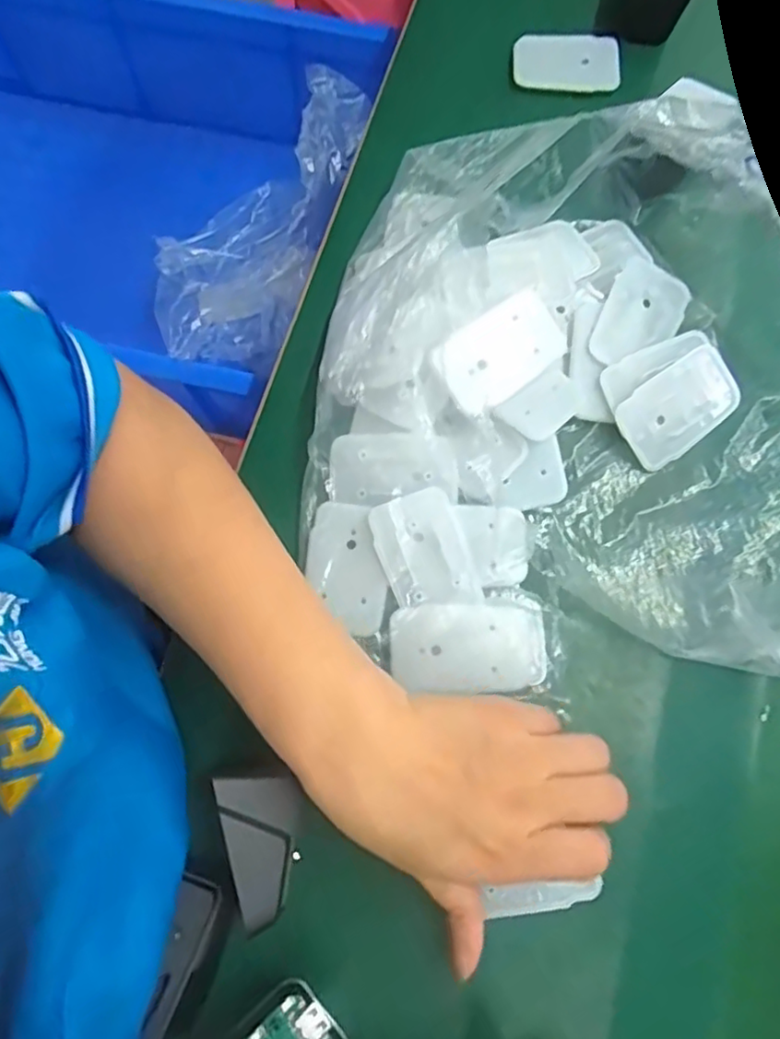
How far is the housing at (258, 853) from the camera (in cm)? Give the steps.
Endpoints: (228, 776), (259, 932)
Real size ≈ 6.9 cm
Size in pixels = √((259 − 228)² + (932 − 776)²) = 159 px
Focal length ≈ 620 px
Distance from the camera = focal length × real size ÷ size in pixels = 620 × 6.9 ÷ 159 = 26.9 cm
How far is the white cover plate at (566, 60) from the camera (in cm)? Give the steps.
Endpoints: (511, 64), (620, 64)
Real size ≈ 7.3 cm
Size in pixels = 620 − 511 = 109 px
Distance from the camera = focal length × real size ÷ size in pixels = 620 × 7.3 ÷ 109 = 41.5 cm
